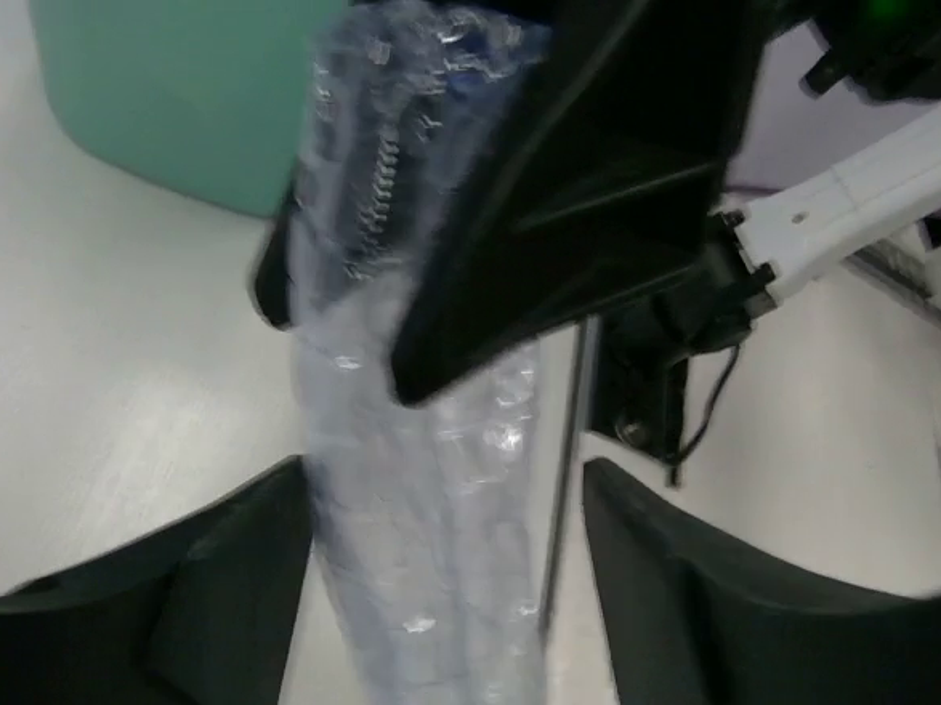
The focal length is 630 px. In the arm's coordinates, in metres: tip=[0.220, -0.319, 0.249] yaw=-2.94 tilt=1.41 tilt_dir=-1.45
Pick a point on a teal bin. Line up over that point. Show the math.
Teal bin: pixel (183, 92)
Where the gripper would land: (449, 461)
Error right in the picture ≈ -0.105 m
Error up in the picture ≈ 0.260 m
Picture right, in the arm's axes = (cos(yaw), sin(yaw)) = (cos(-2.94), sin(-2.94)) = (-0.980, -0.200)
Picture up, in the arm's axes = (-sin(yaw), cos(yaw)) = (0.200, -0.980)
Move = error right · picture right + error up · picture up = -0.105 · (-0.980, -0.200) + 0.260 · (0.200, -0.980) = (0.155, -0.234) m
Goal = tip + move = (0.220, -0.319) + (0.155, -0.234) = (0.375, -0.553) m
Length of the move = √(0.155² + (-0.234)²) = 0.281 m
Lined up before the move (within 0.02 m)? 0.281 ≥ 0.02, so no
